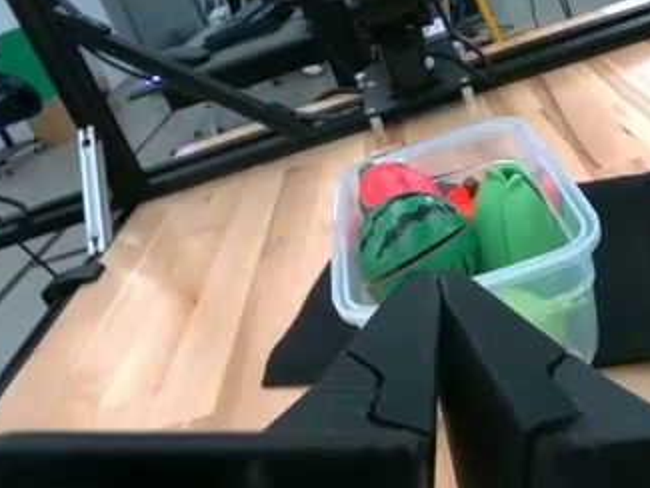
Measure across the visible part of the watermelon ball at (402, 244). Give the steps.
Physical size ≈ 5.5 cm
Opposite edges: (360, 257), (467, 226)
Size in pixels = √((467 − 360)² + (257 − 226)²) = 111 px
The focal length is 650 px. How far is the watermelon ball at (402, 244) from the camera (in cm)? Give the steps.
Distance = focal length × physical size ÷ size in pixels = 650 × 5.5 ÷ 111 = 32.2 cm
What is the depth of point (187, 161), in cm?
80.7
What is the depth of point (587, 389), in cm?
6.6
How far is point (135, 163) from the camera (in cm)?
76.1
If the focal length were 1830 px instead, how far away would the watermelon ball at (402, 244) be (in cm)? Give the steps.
Distance = focal length × physical size ÷ size in pixels = 1830 × 5.5 ÷ 111 = 90.7 cm
